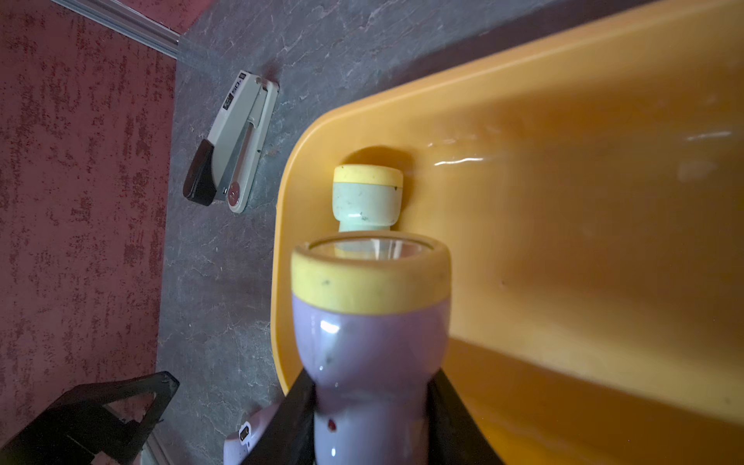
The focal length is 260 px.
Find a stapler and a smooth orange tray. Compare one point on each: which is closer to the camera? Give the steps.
Stapler: at (221, 173), depth ≈ 29.4 cm
Smooth orange tray: at (567, 150), depth ≈ 12.5 cm
Compare the depths: 12.5 < 29.4
Closer to the camera: smooth orange tray
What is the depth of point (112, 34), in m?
0.495
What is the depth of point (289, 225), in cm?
16.8
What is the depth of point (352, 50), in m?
0.225
